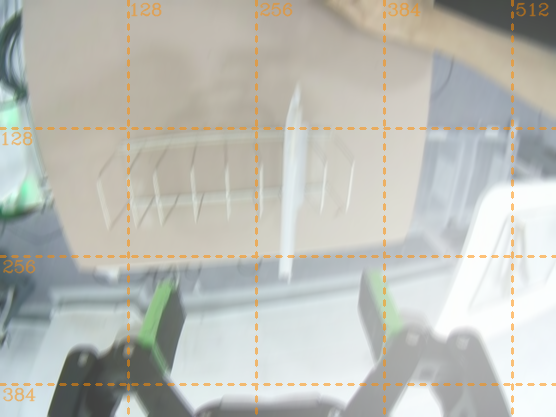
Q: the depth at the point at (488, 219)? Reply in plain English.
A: Looks like 58.5 cm.
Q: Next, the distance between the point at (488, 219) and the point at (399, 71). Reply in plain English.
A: Roughly 39.9 cm.
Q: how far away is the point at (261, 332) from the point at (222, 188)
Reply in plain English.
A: Just about 128.4 cm.
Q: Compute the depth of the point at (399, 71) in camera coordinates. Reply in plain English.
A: Roughly 40.0 cm.
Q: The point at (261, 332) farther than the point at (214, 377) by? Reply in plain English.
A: Around 22.1 cm, I think.
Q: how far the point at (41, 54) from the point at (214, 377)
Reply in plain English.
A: Roughly 143.1 cm in a straight line.
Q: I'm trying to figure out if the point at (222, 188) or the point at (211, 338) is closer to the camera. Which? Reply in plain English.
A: The nearer one is the point at (222, 188).
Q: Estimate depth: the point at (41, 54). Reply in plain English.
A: I'd say 31.4 cm.
